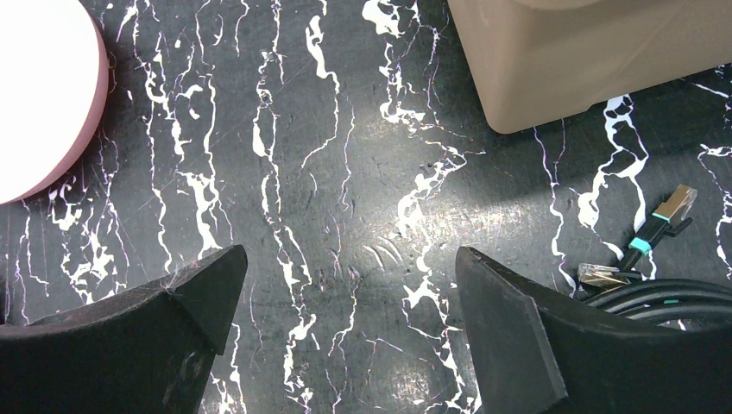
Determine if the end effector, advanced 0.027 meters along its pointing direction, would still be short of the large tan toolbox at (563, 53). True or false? True.
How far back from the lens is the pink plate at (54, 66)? Approx. 0.326 meters.
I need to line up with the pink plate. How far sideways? Left by 0.264 meters.
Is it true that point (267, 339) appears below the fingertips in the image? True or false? True.
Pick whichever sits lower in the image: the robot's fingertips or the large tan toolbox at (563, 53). The robot's fingertips.
